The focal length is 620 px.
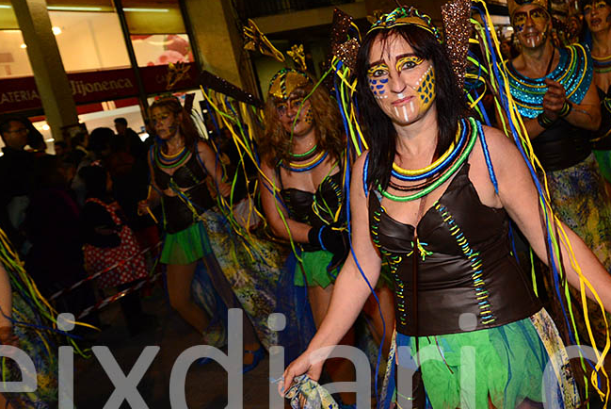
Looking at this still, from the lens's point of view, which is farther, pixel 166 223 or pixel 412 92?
pixel 166 223

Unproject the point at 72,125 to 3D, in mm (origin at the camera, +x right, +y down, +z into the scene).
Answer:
(-3715, -1255, 10075)

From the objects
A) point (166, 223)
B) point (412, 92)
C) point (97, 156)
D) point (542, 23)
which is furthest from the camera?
point (97, 156)

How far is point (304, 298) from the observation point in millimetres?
4073

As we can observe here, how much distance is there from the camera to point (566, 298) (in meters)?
2.13

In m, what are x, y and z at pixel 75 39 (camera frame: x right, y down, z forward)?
(-4.32, -3.12, 11.89)

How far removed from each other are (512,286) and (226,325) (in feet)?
12.4

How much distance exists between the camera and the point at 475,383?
200 centimetres

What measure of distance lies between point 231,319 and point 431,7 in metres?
24.5

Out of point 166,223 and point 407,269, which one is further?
point 166,223

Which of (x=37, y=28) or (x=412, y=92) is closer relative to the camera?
(x=412, y=92)

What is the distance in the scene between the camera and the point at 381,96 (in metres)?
2.05

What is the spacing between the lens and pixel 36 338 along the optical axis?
146 inches

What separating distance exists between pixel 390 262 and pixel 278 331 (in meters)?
2.46

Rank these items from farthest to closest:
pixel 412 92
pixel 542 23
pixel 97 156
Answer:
pixel 97 156 > pixel 542 23 > pixel 412 92

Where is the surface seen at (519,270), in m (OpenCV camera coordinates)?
(0.73, 0.23, 2.07)

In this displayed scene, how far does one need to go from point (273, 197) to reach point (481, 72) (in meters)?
2.05

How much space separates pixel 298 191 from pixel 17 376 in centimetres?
191

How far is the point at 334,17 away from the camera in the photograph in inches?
103

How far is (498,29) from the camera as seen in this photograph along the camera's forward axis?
30736 mm

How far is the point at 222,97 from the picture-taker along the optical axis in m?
5.16

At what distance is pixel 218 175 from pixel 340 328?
3.01 metres

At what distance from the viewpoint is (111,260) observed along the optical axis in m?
6.35
